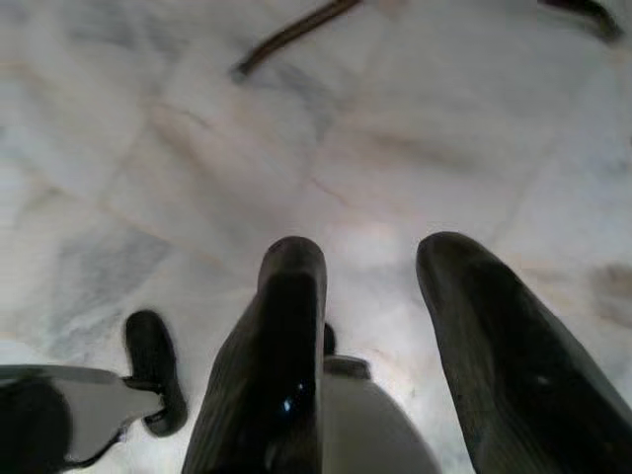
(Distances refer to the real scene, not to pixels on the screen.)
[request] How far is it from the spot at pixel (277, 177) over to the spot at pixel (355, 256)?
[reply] roughly 17.6 centimeters
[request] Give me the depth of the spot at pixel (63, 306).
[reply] roughly 63.1 centimeters
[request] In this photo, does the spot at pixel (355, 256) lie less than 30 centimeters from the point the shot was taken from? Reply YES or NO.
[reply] NO
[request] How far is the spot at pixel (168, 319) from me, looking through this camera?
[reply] roughly 62.7 centimeters
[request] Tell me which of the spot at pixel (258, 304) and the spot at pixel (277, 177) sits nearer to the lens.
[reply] the spot at pixel (258, 304)
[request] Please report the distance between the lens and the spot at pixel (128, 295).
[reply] roughly 63.1 centimeters
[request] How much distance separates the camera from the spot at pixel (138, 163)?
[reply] roughly 64.9 centimeters
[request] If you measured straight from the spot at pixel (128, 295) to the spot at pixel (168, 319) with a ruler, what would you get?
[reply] roughly 7.4 centimeters
